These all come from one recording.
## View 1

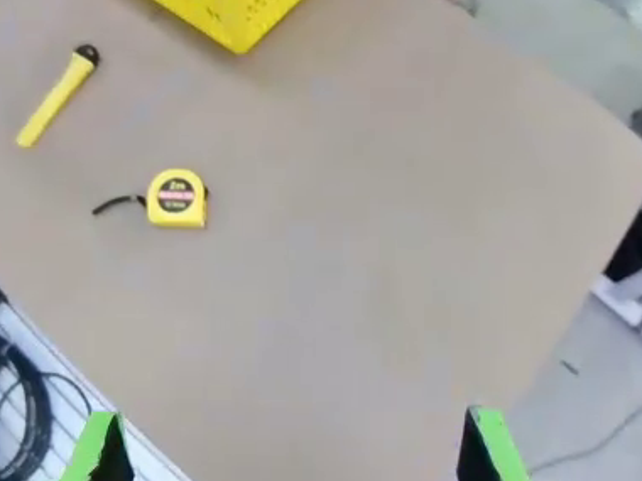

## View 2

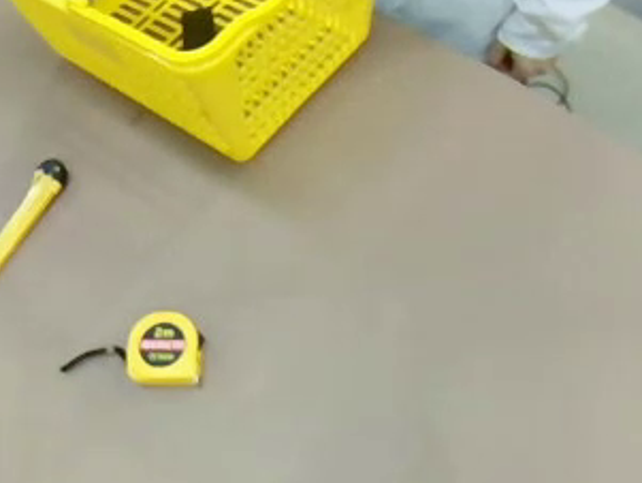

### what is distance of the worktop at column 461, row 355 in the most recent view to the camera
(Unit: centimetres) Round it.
Looks like 59 centimetres.

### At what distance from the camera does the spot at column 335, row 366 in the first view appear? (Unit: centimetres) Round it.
Looks like 58 centimetres.

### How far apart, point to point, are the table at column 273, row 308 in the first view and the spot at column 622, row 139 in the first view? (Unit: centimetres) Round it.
About 44 centimetres.

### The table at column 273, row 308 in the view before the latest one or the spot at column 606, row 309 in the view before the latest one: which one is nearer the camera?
The table at column 273, row 308 in the view before the latest one is the nearer one.

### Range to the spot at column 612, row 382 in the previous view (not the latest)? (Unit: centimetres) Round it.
Estimated at 147 centimetres.

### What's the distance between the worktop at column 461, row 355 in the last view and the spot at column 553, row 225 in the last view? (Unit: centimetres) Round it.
14 centimetres

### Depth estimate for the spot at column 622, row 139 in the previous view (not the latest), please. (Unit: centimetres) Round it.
Estimated at 65 centimetres.

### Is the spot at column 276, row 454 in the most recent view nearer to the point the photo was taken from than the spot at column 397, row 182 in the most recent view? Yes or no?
yes

